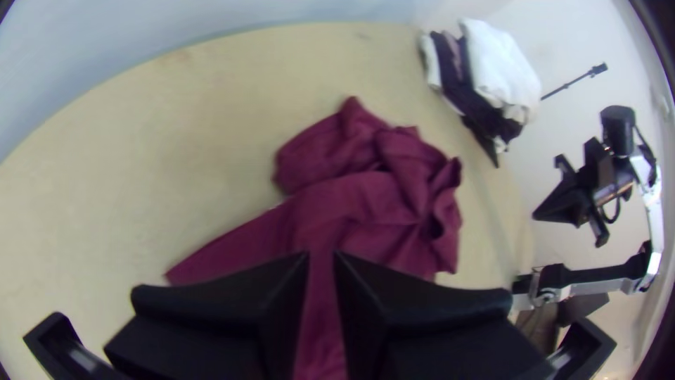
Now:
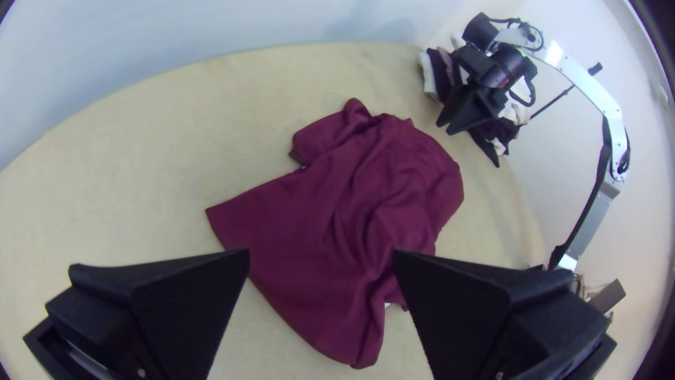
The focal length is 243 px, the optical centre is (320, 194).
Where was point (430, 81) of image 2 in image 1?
[435, 72]
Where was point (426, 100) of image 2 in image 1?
[430, 93]
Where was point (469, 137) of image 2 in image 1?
[471, 134]
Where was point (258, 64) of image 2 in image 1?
[231, 52]
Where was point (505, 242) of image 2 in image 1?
[500, 251]
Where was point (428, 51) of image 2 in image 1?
[432, 34]
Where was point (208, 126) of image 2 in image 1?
[166, 147]
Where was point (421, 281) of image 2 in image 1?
on the gripper
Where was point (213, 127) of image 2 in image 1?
[172, 147]
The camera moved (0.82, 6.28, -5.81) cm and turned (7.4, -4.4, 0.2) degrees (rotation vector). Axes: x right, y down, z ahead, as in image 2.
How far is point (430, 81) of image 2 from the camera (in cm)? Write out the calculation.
In image 1: (435, 72)
Lens distortion: too large to triangulate
Depth ≈ 46.0 cm
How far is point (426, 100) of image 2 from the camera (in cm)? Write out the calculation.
In image 1: (430, 93)
Lens distortion: too large to triangulate
Depth ≈ 46.1 cm
